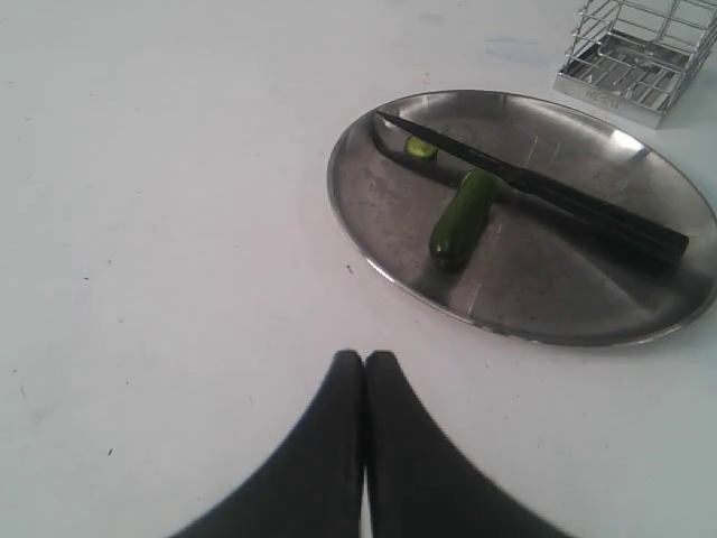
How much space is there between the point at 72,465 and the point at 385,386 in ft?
0.605

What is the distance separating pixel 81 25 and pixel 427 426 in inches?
22.72

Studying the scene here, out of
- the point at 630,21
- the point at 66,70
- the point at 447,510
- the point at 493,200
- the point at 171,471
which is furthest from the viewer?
the point at 630,21

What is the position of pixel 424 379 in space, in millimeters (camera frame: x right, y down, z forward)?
(33, 66, 270)

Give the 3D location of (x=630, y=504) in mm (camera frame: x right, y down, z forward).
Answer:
(115, 109, 234)

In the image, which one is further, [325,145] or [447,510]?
[325,145]

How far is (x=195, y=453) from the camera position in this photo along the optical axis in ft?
0.764

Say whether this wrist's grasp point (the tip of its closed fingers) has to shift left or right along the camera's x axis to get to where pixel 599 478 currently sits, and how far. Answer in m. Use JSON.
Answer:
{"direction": "right", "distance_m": 0.104}

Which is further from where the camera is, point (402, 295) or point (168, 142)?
point (168, 142)

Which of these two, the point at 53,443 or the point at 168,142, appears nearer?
the point at 53,443

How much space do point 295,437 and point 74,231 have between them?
0.936 ft

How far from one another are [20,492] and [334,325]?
0.149 meters

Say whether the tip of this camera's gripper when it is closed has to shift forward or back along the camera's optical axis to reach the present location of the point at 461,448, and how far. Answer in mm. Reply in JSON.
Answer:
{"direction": "forward", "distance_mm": 126}

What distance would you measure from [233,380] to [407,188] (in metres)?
0.184

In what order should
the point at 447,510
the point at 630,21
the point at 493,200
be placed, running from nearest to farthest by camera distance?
the point at 447,510
the point at 493,200
the point at 630,21

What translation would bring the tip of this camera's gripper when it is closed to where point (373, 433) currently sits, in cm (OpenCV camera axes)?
(0.1, -0.2, -3.3)

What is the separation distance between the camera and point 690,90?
0.553 m

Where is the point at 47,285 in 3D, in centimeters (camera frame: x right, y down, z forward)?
(-16.1, 2.1, 29.0)

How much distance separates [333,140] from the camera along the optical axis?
1.379 ft

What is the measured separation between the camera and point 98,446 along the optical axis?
23.1 centimetres

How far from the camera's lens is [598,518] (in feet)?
0.750

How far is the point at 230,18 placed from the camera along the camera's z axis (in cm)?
58.2

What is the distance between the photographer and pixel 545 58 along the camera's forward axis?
578mm

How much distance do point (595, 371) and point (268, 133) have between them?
27.6cm

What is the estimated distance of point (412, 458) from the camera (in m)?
0.077

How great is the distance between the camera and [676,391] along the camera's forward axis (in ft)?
0.919

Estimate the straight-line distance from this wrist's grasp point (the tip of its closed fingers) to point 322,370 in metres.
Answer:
0.153
